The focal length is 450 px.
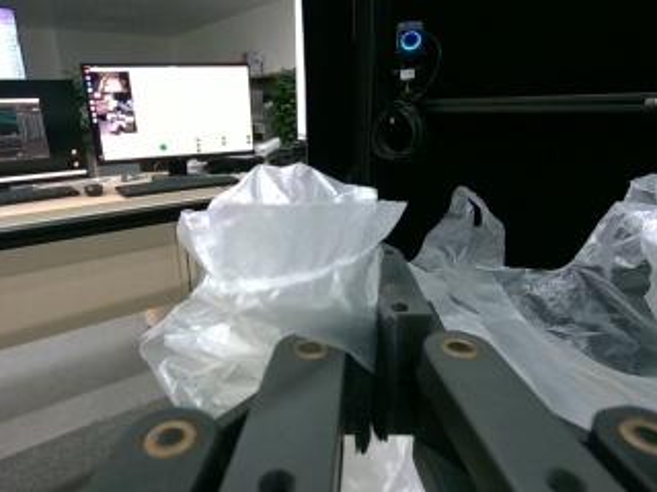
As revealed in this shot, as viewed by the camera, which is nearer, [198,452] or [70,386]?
[198,452]

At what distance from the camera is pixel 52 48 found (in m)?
4.354

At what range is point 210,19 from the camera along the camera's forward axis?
5279mm

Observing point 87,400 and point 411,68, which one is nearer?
point 411,68

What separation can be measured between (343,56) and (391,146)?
0.303 m

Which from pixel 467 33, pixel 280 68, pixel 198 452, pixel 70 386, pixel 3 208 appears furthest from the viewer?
pixel 280 68

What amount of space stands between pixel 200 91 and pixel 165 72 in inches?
5.46

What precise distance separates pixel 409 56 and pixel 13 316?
1.388 metres

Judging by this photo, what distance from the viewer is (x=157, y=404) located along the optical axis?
1.614 meters

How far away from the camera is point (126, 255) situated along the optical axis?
149.6 cm

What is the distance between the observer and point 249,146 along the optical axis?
1844 millimetres

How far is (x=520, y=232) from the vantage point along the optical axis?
3.845 feet

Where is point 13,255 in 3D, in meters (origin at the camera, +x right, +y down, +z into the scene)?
(-0.920, 0.027, 1.274)

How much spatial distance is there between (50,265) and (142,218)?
1.744 ft

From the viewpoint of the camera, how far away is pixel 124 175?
1700 mm

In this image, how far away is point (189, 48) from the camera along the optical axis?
5.578 metres

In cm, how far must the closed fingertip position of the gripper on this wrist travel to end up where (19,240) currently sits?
101.4

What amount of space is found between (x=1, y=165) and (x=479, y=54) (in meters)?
1.581

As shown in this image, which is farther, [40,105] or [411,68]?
[40,105]

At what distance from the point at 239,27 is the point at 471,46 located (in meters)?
4.815

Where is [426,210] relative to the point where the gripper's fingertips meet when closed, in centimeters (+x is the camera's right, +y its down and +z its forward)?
(28.9, -11.7, 125.1)

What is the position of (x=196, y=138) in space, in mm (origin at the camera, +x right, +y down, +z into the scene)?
(-525, -427, 1754)

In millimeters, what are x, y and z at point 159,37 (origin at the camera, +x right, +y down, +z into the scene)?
(-1961, -2411, 5092)

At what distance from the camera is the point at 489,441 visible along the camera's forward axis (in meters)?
0.055

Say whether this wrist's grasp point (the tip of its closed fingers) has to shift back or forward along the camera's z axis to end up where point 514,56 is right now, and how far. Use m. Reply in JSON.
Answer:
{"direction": "forward", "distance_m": 0.961}

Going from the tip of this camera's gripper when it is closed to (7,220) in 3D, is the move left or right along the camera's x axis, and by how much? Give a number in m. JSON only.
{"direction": "left", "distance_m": 0.715}

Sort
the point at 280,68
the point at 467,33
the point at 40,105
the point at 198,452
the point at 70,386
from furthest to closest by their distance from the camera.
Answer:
1. the point at 280,68
2. the point at 70,386
3. the point at 40,105
4. the point at 467,33
5. the point at 198,452
